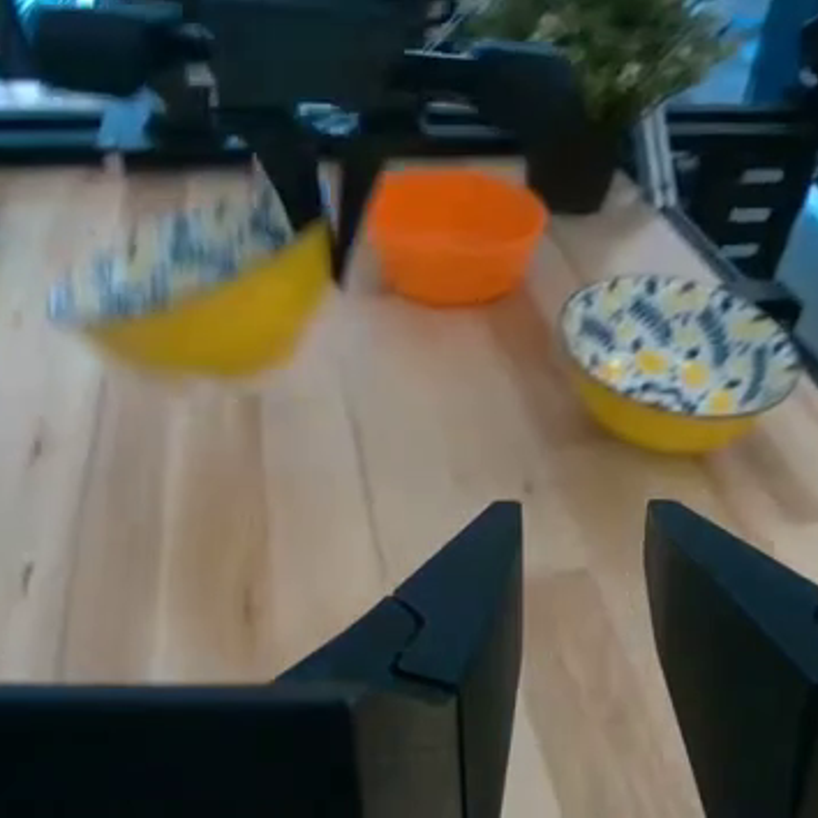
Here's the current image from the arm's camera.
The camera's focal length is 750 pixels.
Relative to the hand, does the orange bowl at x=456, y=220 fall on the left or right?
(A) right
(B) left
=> B
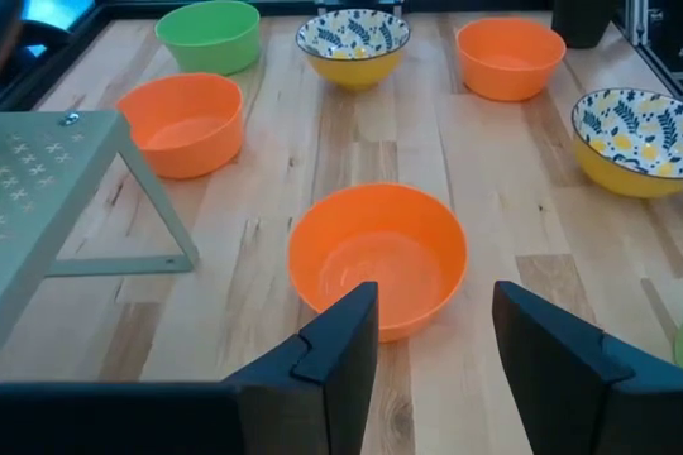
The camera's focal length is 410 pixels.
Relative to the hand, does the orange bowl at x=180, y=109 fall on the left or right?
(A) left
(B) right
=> A
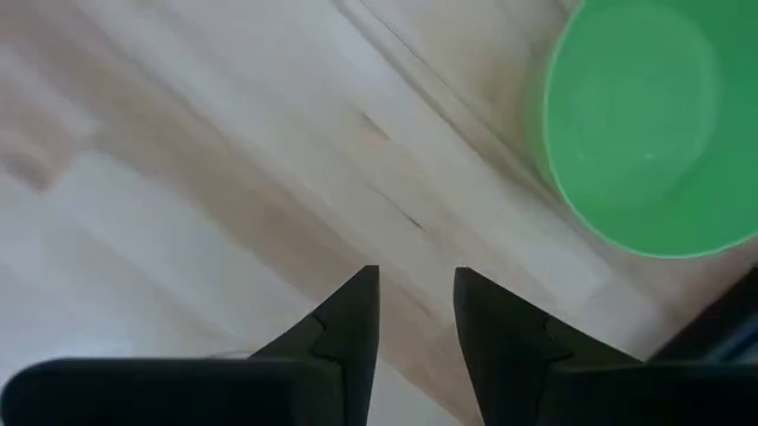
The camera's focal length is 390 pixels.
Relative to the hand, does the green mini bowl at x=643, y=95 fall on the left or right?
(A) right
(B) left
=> A
